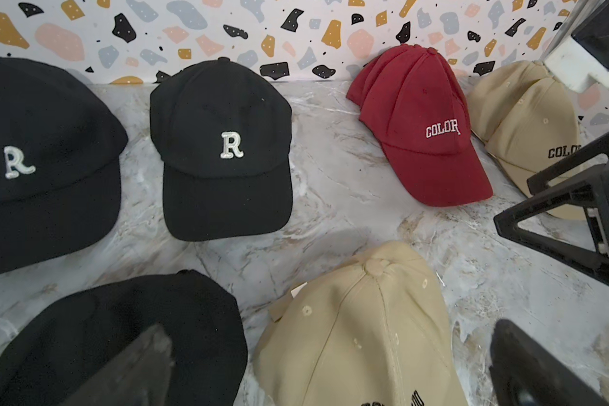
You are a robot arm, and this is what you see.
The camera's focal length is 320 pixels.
Operator: If a robot asked for the rightmost of the back black cap at (81, 332) and the corner tan cap at (354, 368) picked the back black cap at (81, 332), did it make a mistake?
Options: yes | no
Robot: yes
Operator: Suppose a robot drags the red cap at (405, 89) a little to the left. Relative to the image, is that away from the centre or toward the centre?
Options: away from the centre | toward the centre
Robot: toward the centre
Operator: If the image were mirrored left to right before planning, on which side, left or right, would the red cap at (405, 89) appear?
Options: right | left
Robot: left
Operator: Which border of the image, left or right, is nearer to the back black cap at (81, 332)?
Options: right | left
Robot: left
Operator: If the picture were flipped upside down, would the back black cap at (81, 332) be below the red cap at (405, 89)?
Options: no | yes
Robot: no
